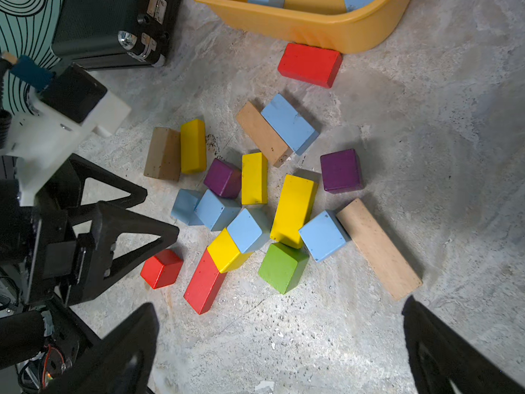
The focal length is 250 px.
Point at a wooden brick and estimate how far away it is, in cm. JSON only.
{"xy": [399, 279], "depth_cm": 18.9}
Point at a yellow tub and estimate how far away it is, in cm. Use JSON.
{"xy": [313, 21], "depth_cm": 19.5}
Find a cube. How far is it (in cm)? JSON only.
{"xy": [284, 264], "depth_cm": 21.4}
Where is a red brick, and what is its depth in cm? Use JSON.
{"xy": [308, 64], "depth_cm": 25.0}
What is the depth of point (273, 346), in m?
0.24
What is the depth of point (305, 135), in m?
0.24
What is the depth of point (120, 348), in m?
0.08
